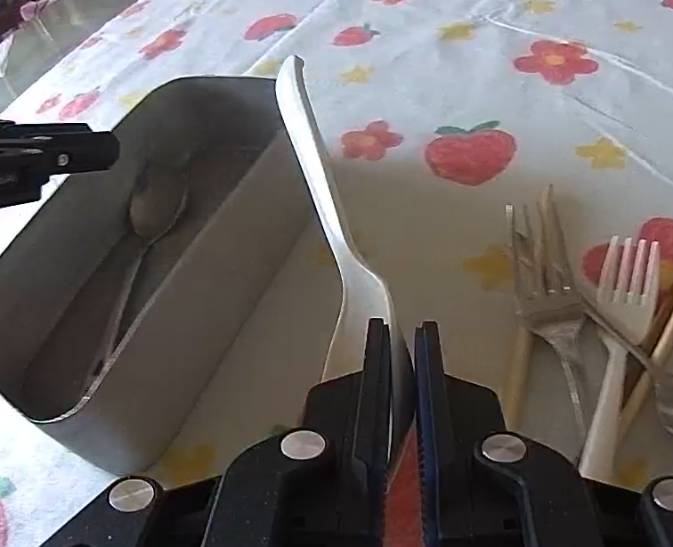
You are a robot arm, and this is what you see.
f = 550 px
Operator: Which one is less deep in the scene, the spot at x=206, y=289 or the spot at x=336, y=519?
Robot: The spot at x=336, y=519
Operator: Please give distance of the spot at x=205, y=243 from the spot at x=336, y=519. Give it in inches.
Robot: About 6.2 inches
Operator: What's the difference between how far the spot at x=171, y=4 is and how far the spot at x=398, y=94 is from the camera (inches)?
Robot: About 10.1 inches
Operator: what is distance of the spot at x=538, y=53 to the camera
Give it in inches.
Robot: About 12.9 inches
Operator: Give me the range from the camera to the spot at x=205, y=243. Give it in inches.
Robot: About 8.5 inches
